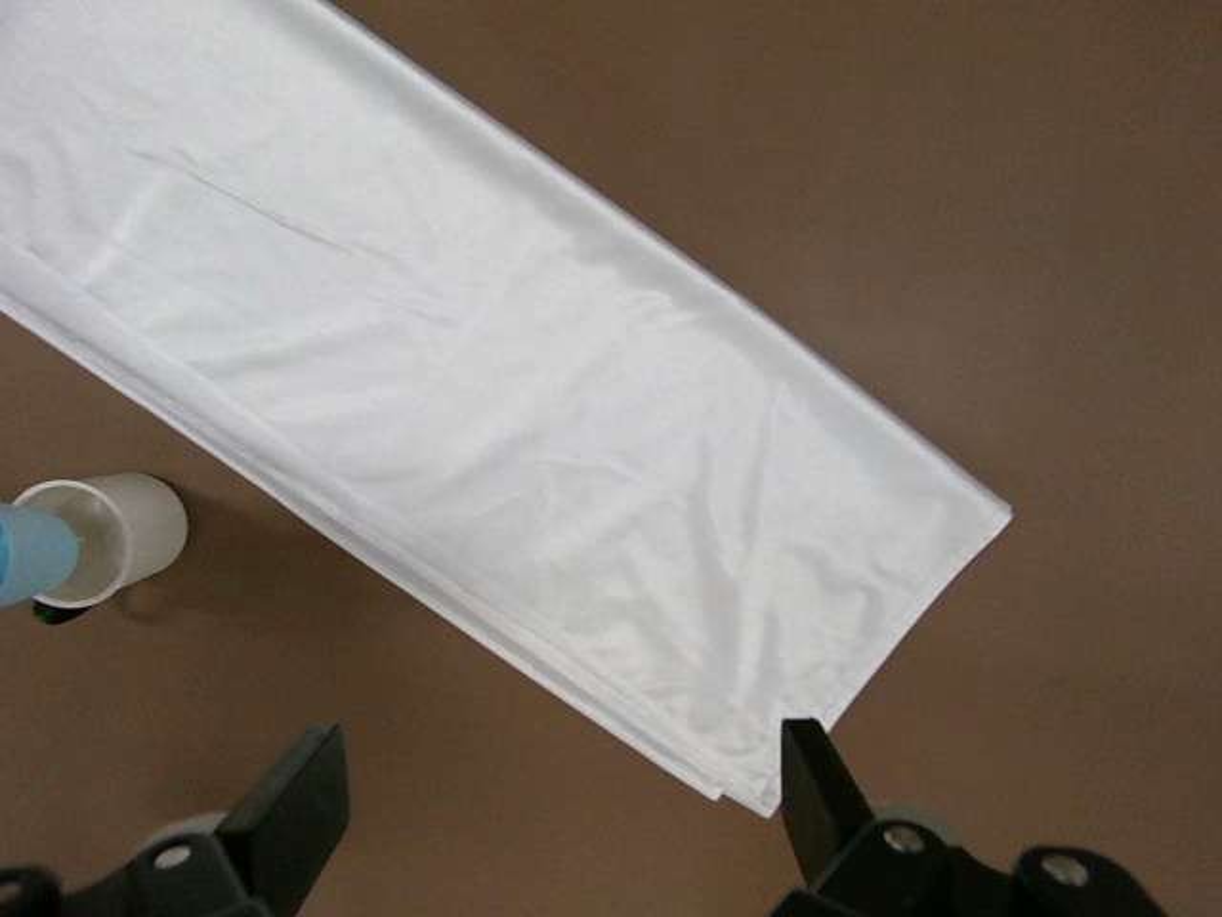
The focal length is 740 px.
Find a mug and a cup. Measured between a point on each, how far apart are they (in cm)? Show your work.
Mug: at (132, 535), depth: about 54.1 cm
Cup: at (33, 547), depth: about 46.5 cm
Gap across the image: about 1.4 cm
Depth gap = 54.1 - 46.5 = 7.6 cm
Total distance = sqrt(gap across the image^2 + depth gap^2) = sqrt(1.4^2 + 7.6^2) = 7.7 cm
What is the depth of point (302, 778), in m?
0.127
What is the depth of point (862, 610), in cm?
63.1
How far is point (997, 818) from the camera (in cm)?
65.3
